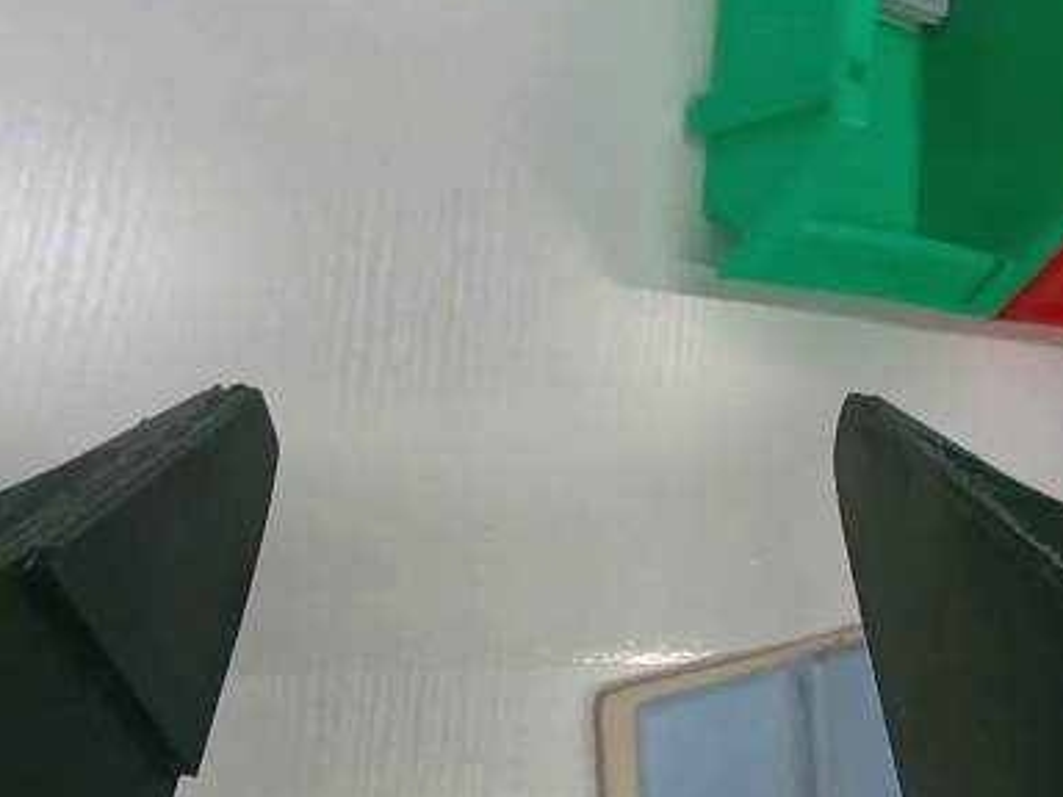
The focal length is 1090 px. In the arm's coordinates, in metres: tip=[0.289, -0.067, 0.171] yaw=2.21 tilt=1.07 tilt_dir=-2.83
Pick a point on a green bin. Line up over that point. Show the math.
Green bin: pixel (889, 164)
Going straight down, the gripper lands at: (265, 394)
Offset right in the picture ≈ 0.229 m
Offset up in the picture ≈ 0.087 m
Picture right, in the arm's axes = (cos(yaw), sin(yaw)) = (cos(2.21), sin(2.21)) = (-0.597, 0.803)
Picture up, in the arm's axes = (-sin(yaw), cos(yaw)) = (-0.803, -0.597)
Move = offset right × picture right + offset up × picture up = 0.229 × (-0.597, 0.803) + 0.087 × (-0.803, -0.597) = (-0.207, 0.132) m
Goal = tip + move = (0.289, -0.067) + (-0.207, 0.132) = (0.082, 0.065) m
Length of the move = √((-0.207)² + 0.132²) = 0.246 m
Already lined up (within 0.02 m)? 0.246 ≥ 0.02, so no
